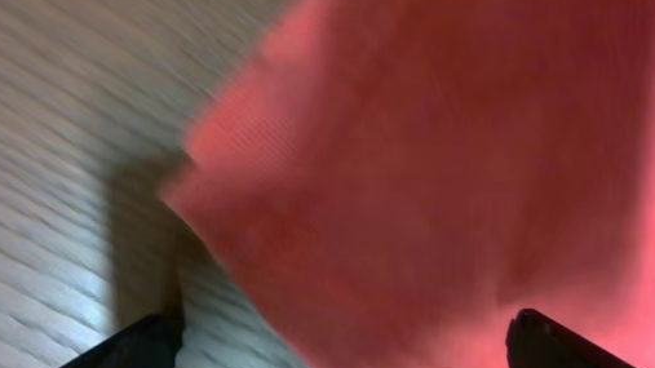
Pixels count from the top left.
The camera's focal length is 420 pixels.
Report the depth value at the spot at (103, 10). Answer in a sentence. From the viewpoint of this photo, the spot at (103, 10) is 0.085 meters away.
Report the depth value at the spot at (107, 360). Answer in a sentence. From the viewpoint of this photo, the spot at (107, 360) is 0.070 meters away.
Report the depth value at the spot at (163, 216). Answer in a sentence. From the viewpoint of this photo, the spot at (163, 216) is 0.094 meters away.
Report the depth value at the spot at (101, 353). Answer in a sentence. From the viewpoint of this photo, the spot at (101, 353) is 0.072 meters away.
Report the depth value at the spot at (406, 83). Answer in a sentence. From the viewpoint of this photo, the spot at (406, 83) is 0.095 meters away.
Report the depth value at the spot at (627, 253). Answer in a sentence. From the viewpoint of this photo, the spot at (627, 253) is 0.109 meters away.
